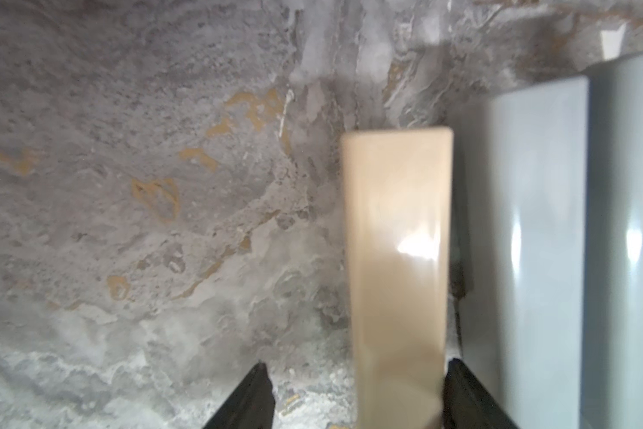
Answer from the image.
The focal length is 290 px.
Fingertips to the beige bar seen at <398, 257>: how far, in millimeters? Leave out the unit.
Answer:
48
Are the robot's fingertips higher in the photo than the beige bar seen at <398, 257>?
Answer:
no
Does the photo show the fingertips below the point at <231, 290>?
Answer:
yes
